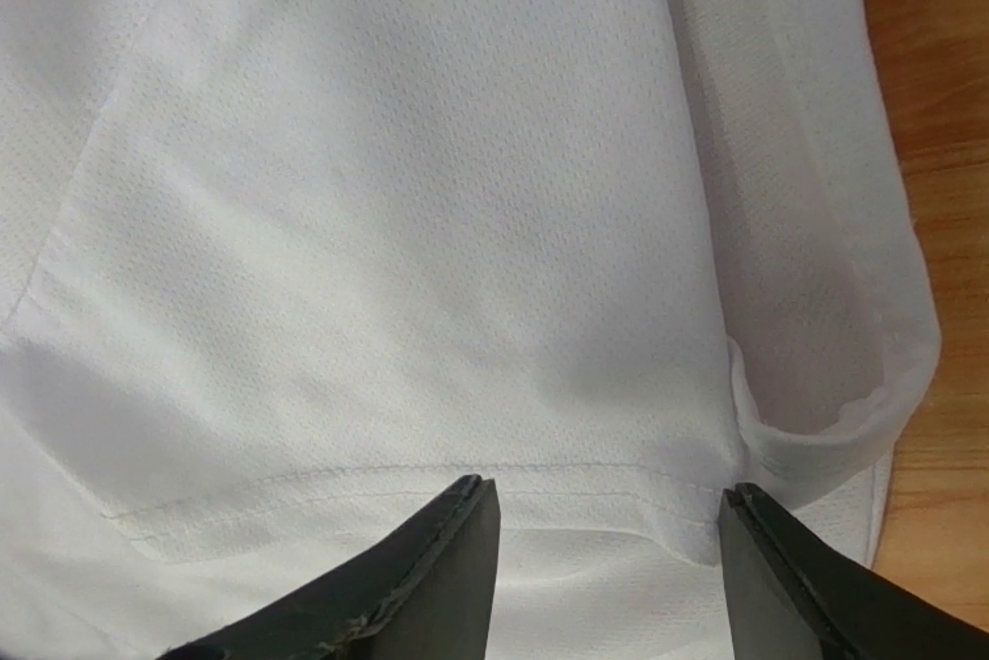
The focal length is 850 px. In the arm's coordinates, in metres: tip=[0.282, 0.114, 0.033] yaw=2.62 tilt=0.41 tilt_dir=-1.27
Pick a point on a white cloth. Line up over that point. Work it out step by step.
White cloth: at (299, 219)
Going straight down, the gripper lands at: (632, 436)
Error right in the image: about -0.066 m
Error up in the image: about 0.037 m
Image right, in the arm's axes = (cos(yaw), sin(yaw)) = (cos(2.62), sin(2.62)) = (-0.867, 0.498)
Image up, in the arm's axes = (-sin(yaw), cos(yaw)) = (-0.498, -0.867)
Move = error right * image right + error up * image up = -0.066 * (-0.867, 0.498) + 0.037 * (-0.498, -0.867) = (0.039, -0.065) m
New position = tip + move = (0.282, 0.114) + (0.039, -0.065) = (0.321, 0.049) m
Distance to move = sqrt(0.039^2 + (-0.065)^2) = 0.076 m
Lined up already (within 0.02 m)? 0.076 >= 0.02, so no
